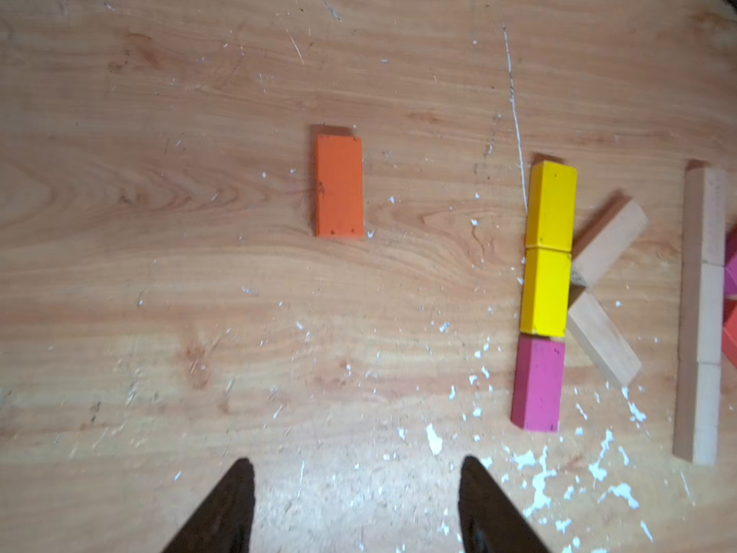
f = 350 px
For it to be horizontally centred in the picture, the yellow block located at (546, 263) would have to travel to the left.
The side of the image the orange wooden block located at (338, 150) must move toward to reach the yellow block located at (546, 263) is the right.
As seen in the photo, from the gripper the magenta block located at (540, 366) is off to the right.
